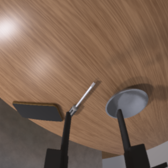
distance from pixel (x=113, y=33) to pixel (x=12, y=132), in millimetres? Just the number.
642

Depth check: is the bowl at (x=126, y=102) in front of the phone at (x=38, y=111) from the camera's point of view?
Yep

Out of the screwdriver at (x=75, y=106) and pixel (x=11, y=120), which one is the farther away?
pixel (x=11, y=120)

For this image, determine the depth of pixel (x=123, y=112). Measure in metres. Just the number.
0.216

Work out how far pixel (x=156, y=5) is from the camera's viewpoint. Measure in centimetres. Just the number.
8.7

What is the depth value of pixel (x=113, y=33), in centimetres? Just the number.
12.7

